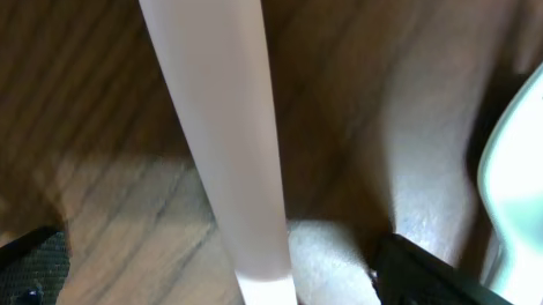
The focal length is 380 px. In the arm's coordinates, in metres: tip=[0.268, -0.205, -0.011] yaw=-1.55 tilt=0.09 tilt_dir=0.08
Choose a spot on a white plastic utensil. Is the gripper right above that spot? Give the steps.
White plastic utensil: at (536, 158)
Where the gripper would land: (217, 255)
Gap right in the picture ≈ 0.069 m
Gap up in the picture ≈ 0.031 m
Picture right, in the arm's axes = (cos(yaw), sin(yaw)) = (cos(-1.55), sin(-1.55)) = (0.021, -1.000)
Picture up, in the arm's axes = (-sin(yaw), cos(yaw)) = (1.000, 0.021)
Move = gap right · picture right + gap up · picture up = 0.069 · (0.021, -1.000) + 0.031 · (1.000, 0.021) = (0.032, -0.068) m
Goal = tip + move = (0.268, -0.205) + (0.032, -0.068) = (0.300, -0.273) m
Length of the move = √(0.032² + (-0.068)²) = 0.075 m
Lined up (within 0.02 m)? 0.075 ≥ 0.02, so no
